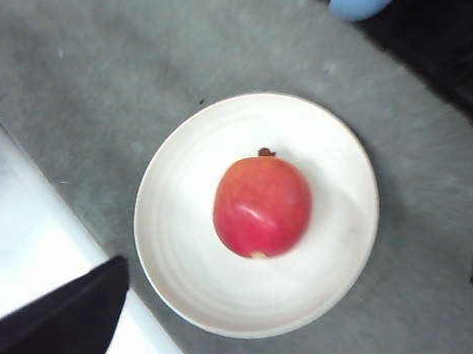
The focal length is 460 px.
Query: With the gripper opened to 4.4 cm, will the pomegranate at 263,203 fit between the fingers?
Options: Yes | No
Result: No
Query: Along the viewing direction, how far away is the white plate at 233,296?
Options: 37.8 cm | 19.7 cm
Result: 37.8 cm
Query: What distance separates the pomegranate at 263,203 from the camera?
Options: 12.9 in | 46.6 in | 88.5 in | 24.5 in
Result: 12.9 in
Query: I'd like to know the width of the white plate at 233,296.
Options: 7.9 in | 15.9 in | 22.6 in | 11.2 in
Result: 7.9 in
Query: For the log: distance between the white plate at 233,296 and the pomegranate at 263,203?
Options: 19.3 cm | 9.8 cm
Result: 9.8 cm
